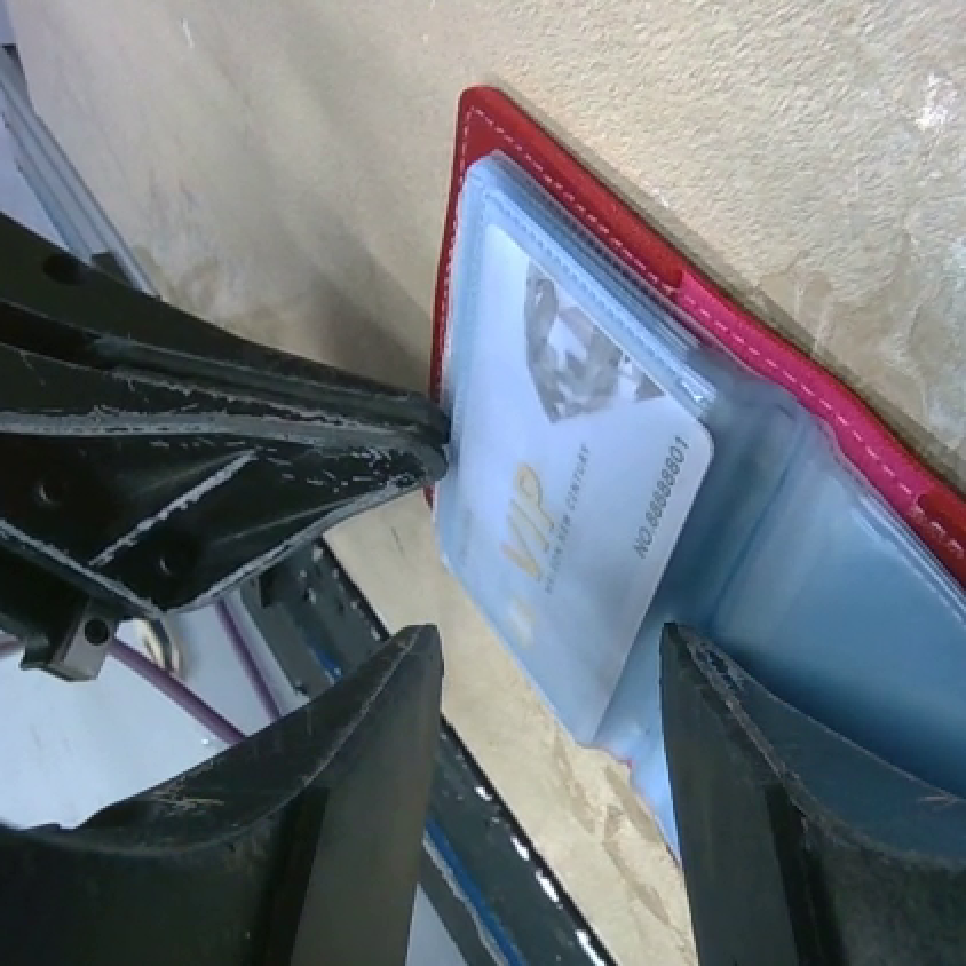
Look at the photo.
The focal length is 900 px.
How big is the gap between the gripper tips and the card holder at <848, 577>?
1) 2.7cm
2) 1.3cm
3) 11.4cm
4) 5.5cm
4)
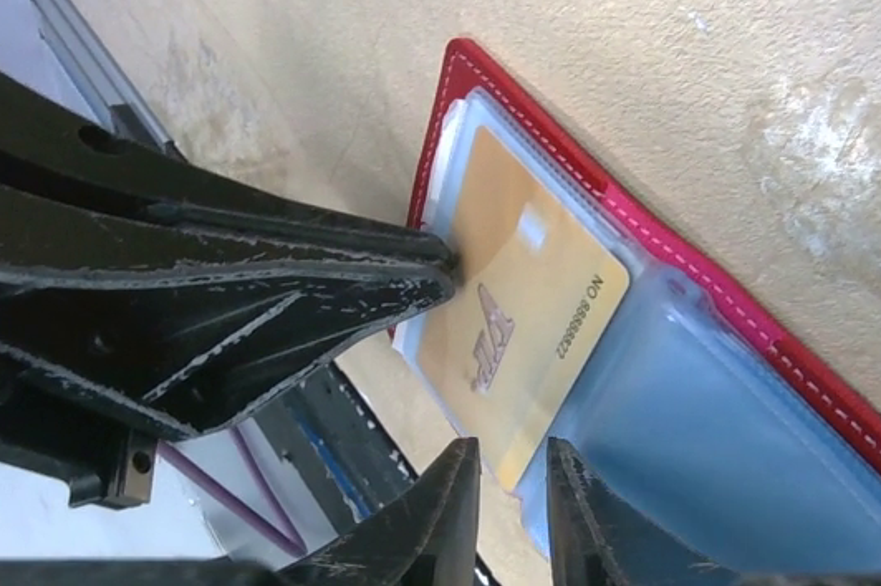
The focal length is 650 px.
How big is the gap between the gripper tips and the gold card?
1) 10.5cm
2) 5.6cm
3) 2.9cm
3)
